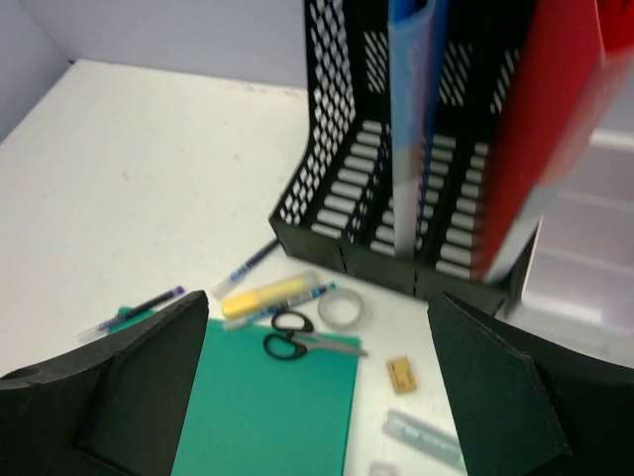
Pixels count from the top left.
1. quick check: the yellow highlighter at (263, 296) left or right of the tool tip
Left.
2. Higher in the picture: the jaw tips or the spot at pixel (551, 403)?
The jaw tips.
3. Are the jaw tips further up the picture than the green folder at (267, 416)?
Yes.
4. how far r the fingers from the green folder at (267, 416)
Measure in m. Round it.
0.30 meters.
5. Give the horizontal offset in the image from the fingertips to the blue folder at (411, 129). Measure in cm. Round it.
Right 6 centimeters.
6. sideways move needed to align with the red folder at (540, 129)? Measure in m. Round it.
Right 0.14 meters.
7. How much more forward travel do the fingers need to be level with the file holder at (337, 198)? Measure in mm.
305 millimeters.
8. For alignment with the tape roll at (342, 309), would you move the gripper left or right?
Right.
